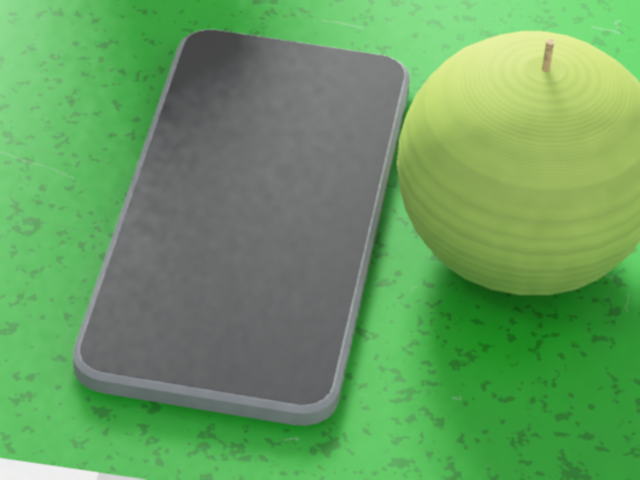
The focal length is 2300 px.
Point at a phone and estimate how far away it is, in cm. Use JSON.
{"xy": [247, 230], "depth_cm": 68.5}
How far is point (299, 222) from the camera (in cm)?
68.9
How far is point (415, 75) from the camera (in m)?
0.752
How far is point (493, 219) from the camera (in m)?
0.639
